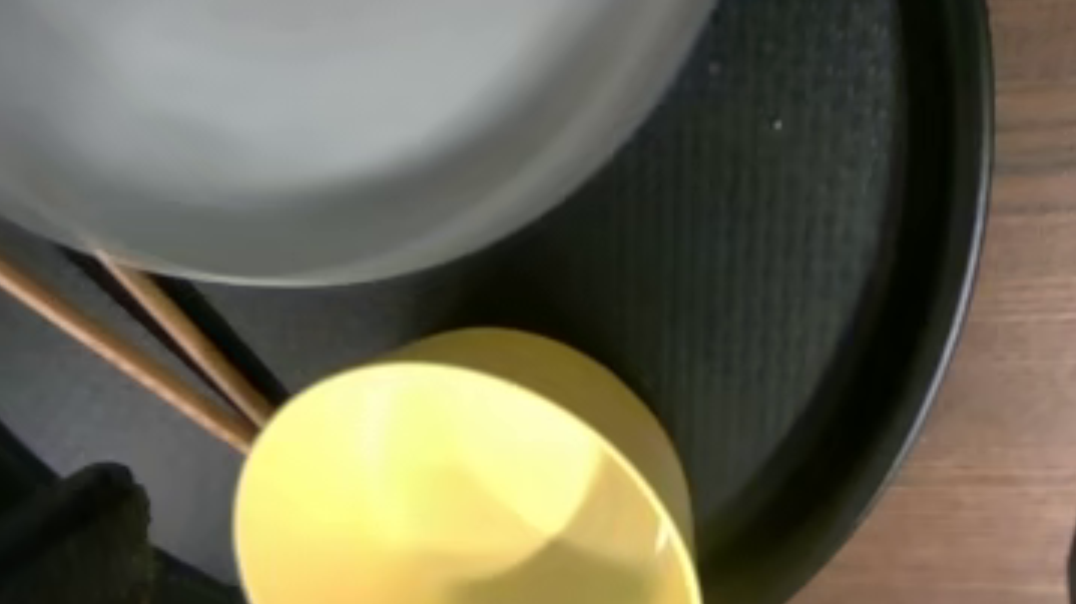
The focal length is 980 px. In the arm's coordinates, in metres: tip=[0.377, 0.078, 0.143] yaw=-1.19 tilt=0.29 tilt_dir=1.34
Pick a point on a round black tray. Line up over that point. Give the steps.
Round black tray: at (749, 268)
Spot straight below the gripper: (756, 154)
Gap right in the picture ≈ 0.000 m
Gap up in the picture ≈ -0.029 m
Picture right, in the arm's axes = (cos(yaw), sin(yaw)) = (cos(-1.19), sin(-1.19)) = (0.372, -0.928)
Picture up, in the arm's axes = (-sin(yaw), cos(yaw)) = (0.928, 0.372)
Move = gap right * picture right + gap up * picture up = 0.000 * (0.372, -0.928) + (-0.029) * (0.928, 0.372) = (-0.027, -0.011) m
Goal = tip + move = (0.377, 0.078) + (-0.027, -0.011) = (0.350, 0.067) m
Distance to move = sqrt((-0.027)^2 + (-0.011)^2) = 0.029 m
Lined up before the move (within 0.02 m)? 0.029 >= 0.02, so no
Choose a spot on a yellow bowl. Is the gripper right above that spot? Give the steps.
Yellow bowl: at (464, 515)
Spot straight below the gripper: (756, 154)
Gap right in the picture ≈ -0.075 m
Gap up in the picture ≈ -0.108 m
Picture right, in the arm's axes = (cos(yaw), sin(yaw)) = (cos(-1.19), sin(-1.19)) = (0.372, -0.928)
Picture up, in the arm's axes = (-sin(yaw), cos(yaw)) = (0.928, 0.372)
Move = gap right * picture right + gap up * picture up = -0.075 * (0.372, -0.928) + (-0.108) * (0.928, 0.372) = (-0.128, 0.029) m
Goal = tip + move = (0.377, 0.078) + (-0.128, 0.029) = (0.249, 0.107) m
Distance to move = sqrt((-0.128)^2 + 0.029^2) = 0.131 m
Lined up (within 0.02 m)? 0.131 >= 0.02, so no
